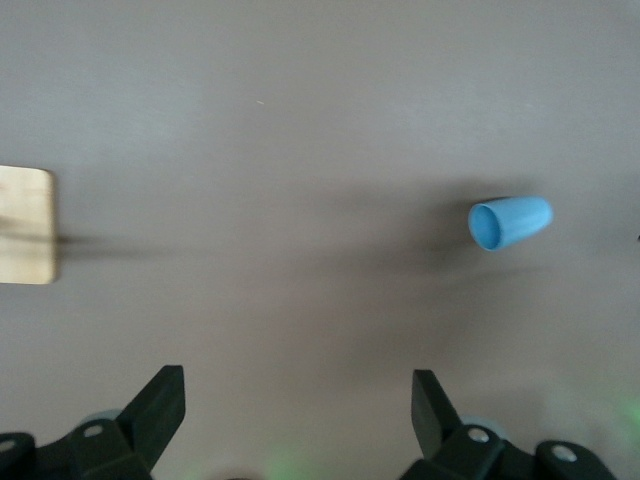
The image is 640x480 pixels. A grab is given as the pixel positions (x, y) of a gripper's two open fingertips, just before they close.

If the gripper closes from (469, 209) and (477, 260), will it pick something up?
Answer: No

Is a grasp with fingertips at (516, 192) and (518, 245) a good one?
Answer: Yes

